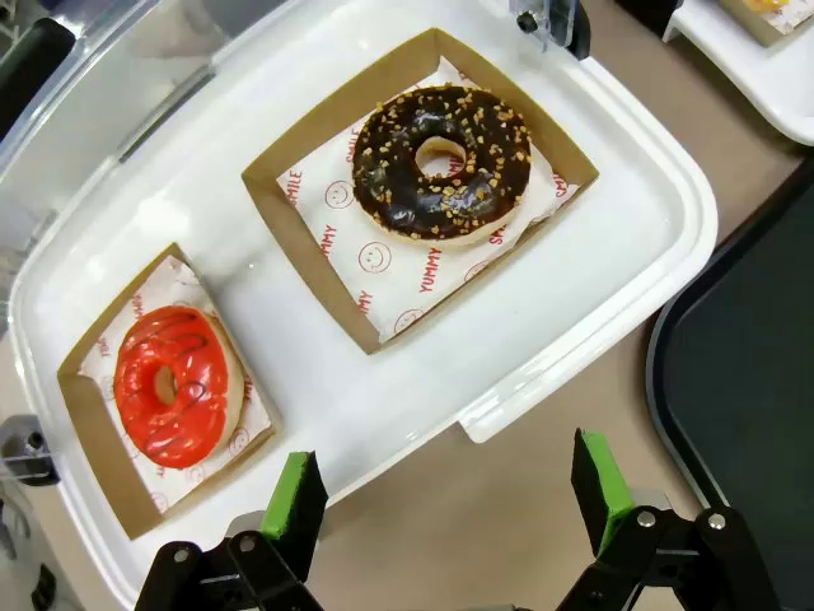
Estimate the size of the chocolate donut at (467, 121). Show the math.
Actual size ~ 8.8 cm
Edge pixels: (353, 156), (530, 170)
Size in the image = sqrt((530 - 353)**2 + (170 - 156)**2) = 178 px
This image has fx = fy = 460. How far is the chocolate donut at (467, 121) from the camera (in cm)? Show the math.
Distance from the camera = focal length * actual size / size in the image = 460 * 8.8 / 178 = 22.7 cm
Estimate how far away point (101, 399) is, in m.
0.28
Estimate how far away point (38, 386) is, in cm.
27.9
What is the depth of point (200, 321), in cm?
23.0
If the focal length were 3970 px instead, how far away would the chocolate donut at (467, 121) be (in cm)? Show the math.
Distance from the camera = focal length * actual size / size in the image = 3970 * 8.8 / 178 = 196.3 cm
